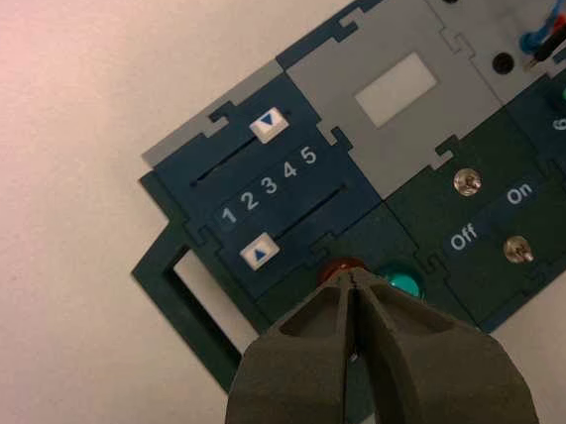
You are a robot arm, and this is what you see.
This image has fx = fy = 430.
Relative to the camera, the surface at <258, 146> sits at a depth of 264 mm.
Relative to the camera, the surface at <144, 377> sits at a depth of 351 mm.
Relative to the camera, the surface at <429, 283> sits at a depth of 261 mm.
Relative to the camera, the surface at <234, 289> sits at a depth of 263 mm.
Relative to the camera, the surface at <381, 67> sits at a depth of 264 mm.
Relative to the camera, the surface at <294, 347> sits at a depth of 83 mm.
